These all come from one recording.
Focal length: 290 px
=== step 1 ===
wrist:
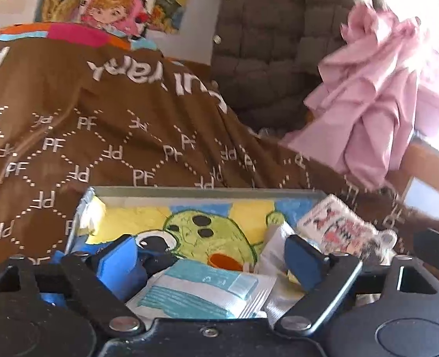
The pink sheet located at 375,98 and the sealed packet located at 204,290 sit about 17.4 inches from each other.
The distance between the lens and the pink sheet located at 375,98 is 17.9 inches.
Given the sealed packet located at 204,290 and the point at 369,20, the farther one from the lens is the point at 369,20.
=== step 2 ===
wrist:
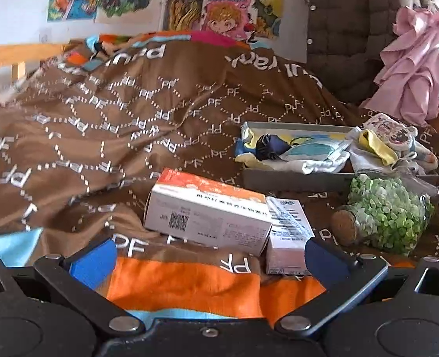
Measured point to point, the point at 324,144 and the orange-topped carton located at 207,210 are 10.0 inches apart.
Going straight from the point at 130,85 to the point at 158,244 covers 20.8 inches.
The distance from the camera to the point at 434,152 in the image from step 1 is 16.7 inches.
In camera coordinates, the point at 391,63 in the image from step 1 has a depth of 18.2 inches.
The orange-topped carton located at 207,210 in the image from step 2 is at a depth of 11.6 inches.
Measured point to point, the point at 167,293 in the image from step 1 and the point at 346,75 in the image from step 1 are 21.2 inches apart.
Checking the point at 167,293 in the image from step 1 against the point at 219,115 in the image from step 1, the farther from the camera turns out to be the point at 219,115 in the image from step 1.
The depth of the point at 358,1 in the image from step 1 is 22.2 inches.
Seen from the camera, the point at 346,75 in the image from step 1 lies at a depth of 21.2 inches.
